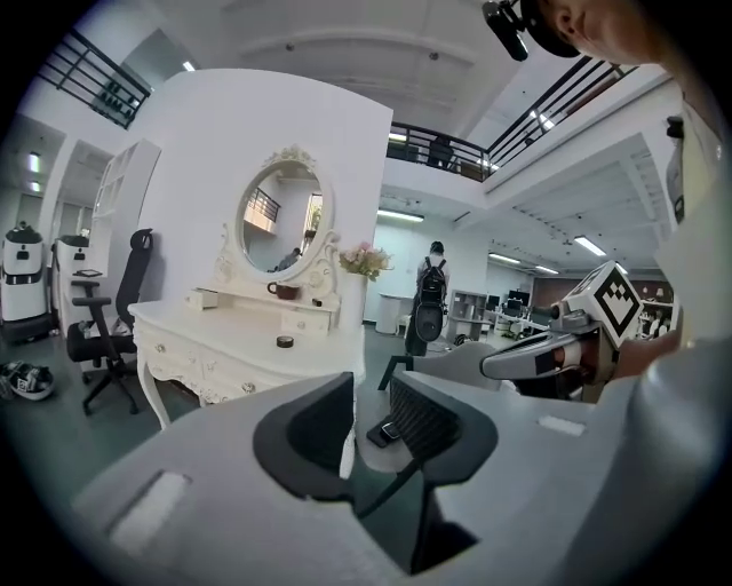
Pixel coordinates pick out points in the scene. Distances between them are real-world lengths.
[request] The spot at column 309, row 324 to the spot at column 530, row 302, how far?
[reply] 664.8 centimeters
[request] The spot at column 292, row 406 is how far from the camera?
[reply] 6.3 centimeters
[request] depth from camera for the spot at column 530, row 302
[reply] 439.4 centimeters
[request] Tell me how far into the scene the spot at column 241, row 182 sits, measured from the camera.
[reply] 71.0 centimeters
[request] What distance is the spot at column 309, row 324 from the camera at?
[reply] 56.5 centimeters
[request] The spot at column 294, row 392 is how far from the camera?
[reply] 7.6 centimeters
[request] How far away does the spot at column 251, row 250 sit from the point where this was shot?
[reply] 80.2 centimeters
